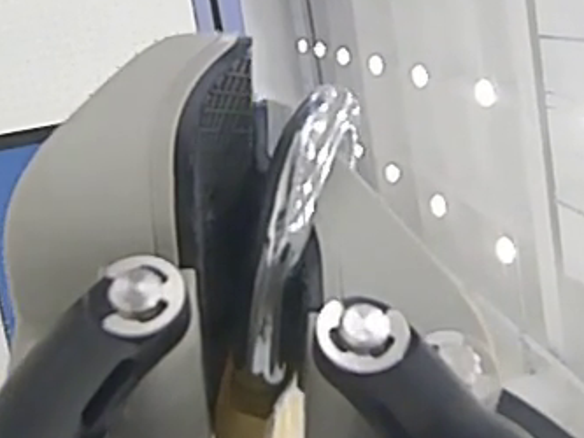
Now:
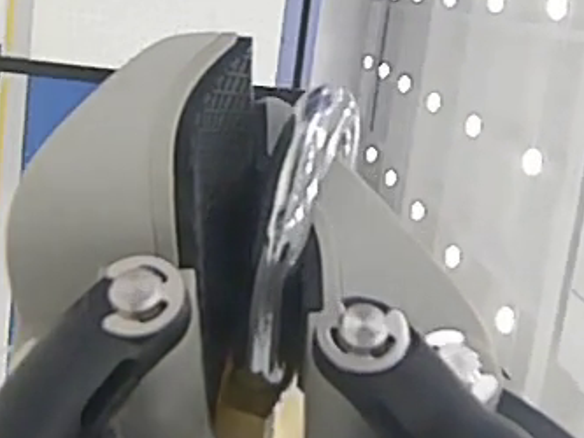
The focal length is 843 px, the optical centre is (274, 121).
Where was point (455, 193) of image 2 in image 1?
[422, 145]
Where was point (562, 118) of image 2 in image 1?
[500, 43]
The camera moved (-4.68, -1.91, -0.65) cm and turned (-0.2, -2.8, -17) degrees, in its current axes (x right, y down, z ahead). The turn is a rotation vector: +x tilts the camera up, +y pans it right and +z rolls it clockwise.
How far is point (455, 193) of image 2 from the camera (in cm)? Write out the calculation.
Same point in image 1: (422, 145)
Lens distortion: small
With the camera's turn undone = (422, 145) rotated by (0.2, 2.8, 17) degrees = (451, 191)
Parallax in x = 451 − 455 = -4 px, too small to triangulate
Estimated depth ≈ 766.6 cm
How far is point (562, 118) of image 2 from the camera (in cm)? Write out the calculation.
Same point in image 1: (500, 43)
Lens distortion: small
With the camera's turn undone = (500, 43) rotated by (0.2, 2.8, 17) degrees = (558, 116)
Parallax in x = 558 − 562 = -4 px, too small to triangulate
Estimated depth ≈ 659.2 cm
